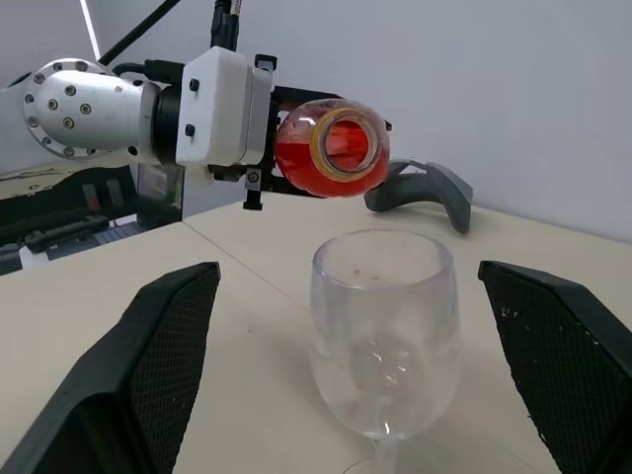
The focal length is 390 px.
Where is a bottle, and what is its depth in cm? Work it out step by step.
Location: (332, 148)
Edge pixels: (276, 148), (389, 148)
Apparent span = 389 - 276 = 113 px
Actual span ~ 5.5 cm
Distance = focal length * actual span / apparent span = 390 * 5.5 / 113 = 19.0 cm
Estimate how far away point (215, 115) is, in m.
0.181
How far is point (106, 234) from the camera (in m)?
0.947
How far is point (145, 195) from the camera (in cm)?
96.4
